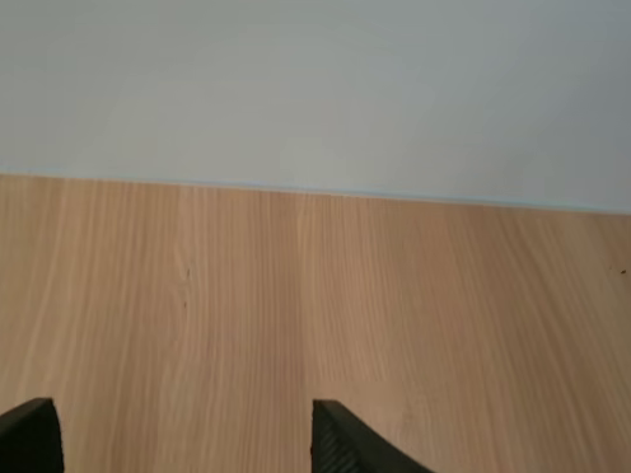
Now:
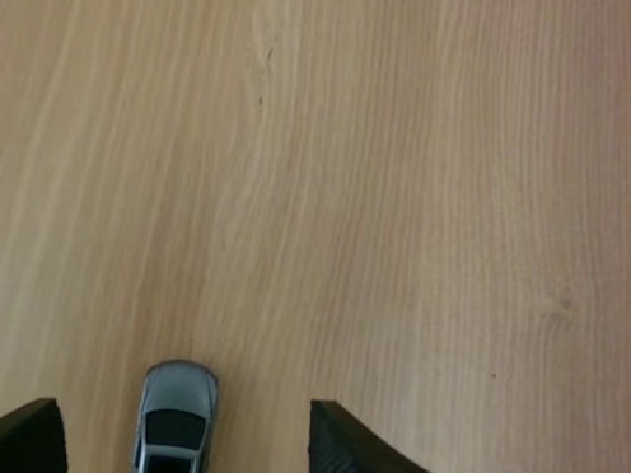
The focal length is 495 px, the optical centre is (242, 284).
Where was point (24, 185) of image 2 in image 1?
[24, 381]
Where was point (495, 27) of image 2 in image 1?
[333, 239]
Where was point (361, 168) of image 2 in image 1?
[258, 341]
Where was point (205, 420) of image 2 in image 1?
out of view
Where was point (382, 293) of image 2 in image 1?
[283, 426]
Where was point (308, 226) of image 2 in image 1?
[227, 386]
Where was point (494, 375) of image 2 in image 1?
out of view
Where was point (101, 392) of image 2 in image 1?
out of view
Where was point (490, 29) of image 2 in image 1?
[330, 241]
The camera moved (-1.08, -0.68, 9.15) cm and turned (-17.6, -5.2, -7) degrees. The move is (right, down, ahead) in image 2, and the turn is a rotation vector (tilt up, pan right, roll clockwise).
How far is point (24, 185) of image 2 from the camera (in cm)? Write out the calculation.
In image 1: (24, 381)
Lens distortion: small
With the camera's turn undone = (24, 381) rotated by (17.6, 5.2, 7) degrees = (76, 203)
Disparity in x = 76 - 24 = 52 px
Pixels from centre = 76 - 242 = -166 px
Depth = (focal length · move right - pixels from centre · move ahead) / disparity = (495 · (-1.08) - (-166) · 9.15) / 52 = (-534.6 - (-1518.9)) / 52 = 984.3 / 52 = 18.9 cm
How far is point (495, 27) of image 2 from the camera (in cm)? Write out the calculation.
In image 1: (333, 239)
Lens distortion: small
With the camera's turn undone = (333, 239) rotated by (17.6, 5.2, 7) degrees = (405, 89)
Disparity in x = 405 - 495 = -90 px
Pixels from centre = 405 - 242 = 163 px
Depth = (focal length · move right - pixels from centre · move ahead) / disparity = (495 · (-1.08) - 163 · 9.15) / (-90) = (-534.6 - 1491.45) / (-90) = -2026.05 / (-90) = 22.5 cm
